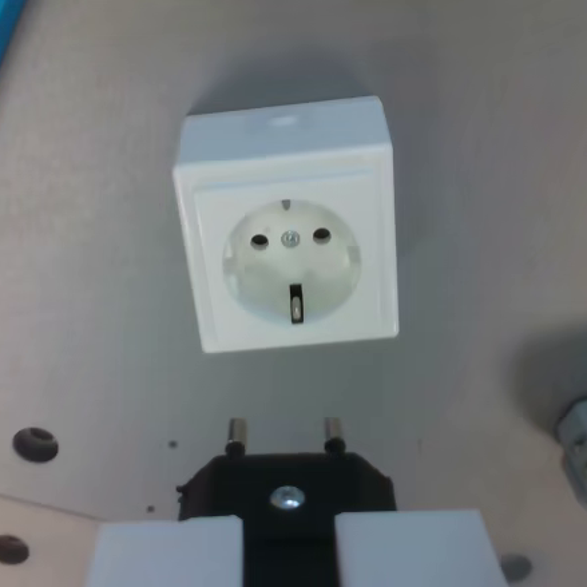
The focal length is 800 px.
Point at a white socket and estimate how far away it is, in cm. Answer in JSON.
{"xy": [285, 189], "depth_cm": 22.2}
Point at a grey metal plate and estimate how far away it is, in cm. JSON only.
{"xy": [540, 106], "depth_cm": 25.8}
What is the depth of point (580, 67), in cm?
25.2
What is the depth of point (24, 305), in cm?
29.7
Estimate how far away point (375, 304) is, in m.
0.239
